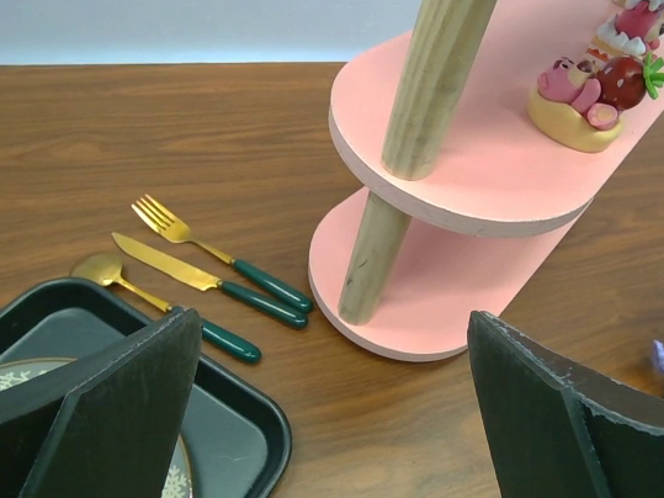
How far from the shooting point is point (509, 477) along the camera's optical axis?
0.109m

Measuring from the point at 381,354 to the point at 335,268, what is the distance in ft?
0.272

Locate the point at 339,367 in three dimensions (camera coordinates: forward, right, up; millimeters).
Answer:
(392, 6, -96)

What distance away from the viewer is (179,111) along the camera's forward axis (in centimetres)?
56.1

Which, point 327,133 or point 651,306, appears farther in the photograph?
point 327,133

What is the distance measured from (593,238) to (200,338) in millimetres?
492

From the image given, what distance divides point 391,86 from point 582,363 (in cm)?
30.1

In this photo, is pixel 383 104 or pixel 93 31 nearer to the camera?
pixel 383 104

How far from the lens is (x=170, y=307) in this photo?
399 mm

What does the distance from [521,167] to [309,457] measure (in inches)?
9.70

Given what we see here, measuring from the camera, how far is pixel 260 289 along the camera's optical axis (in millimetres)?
428

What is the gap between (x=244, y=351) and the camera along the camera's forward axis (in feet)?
1.247

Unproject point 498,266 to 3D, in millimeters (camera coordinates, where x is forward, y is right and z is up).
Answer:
(438, 155, -17)

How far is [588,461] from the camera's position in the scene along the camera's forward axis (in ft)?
0.238

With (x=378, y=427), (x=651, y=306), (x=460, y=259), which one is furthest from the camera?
(x=651, y=306)

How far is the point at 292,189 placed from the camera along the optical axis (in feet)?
1.662

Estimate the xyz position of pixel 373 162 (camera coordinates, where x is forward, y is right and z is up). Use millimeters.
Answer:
(259, 23, 47)

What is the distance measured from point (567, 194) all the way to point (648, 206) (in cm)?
38.8

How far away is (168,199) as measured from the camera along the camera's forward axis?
1.570 ft

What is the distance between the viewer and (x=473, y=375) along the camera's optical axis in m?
0.140

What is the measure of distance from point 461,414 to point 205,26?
1.773 ft

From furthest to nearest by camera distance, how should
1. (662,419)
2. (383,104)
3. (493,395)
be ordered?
(383,104) > (493,395) > (662,419)
